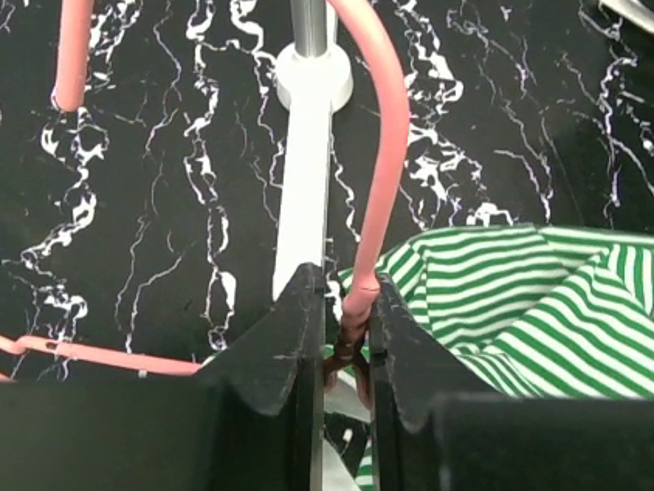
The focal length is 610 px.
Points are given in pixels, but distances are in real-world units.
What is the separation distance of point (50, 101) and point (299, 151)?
0.217 metres

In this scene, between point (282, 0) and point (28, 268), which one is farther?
point (282, 0)

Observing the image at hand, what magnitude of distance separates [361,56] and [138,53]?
0.186 meters

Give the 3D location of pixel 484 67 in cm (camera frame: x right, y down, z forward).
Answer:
(12.5, -14.2, 46.7)

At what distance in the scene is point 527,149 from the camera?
431 millimetres

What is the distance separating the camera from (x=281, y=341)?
99mm

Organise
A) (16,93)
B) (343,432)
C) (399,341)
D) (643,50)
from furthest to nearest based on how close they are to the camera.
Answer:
(16,93) → (643,50) → (343,432) → (399,341)

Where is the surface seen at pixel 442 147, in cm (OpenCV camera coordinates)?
(8.5, -7.2, 43.7)

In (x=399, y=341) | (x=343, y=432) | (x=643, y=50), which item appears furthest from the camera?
(x=643, y=50)

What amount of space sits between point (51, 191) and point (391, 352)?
41.7cm

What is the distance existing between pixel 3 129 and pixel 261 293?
0.254 m

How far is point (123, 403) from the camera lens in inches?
1.37

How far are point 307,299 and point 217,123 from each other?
365 millimetres

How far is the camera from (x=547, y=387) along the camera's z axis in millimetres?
289

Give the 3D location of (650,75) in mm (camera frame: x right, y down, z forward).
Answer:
(254, -133, 451)

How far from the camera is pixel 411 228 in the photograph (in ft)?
1.349

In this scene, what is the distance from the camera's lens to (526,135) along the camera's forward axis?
1.431 feet

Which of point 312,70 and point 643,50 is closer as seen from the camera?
point 312,70

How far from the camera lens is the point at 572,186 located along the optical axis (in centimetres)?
41.5

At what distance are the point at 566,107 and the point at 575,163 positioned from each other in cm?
5.1

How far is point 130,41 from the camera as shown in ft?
1.667

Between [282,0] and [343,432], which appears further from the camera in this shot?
[282,0]

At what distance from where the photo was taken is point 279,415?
6.8 centimetres
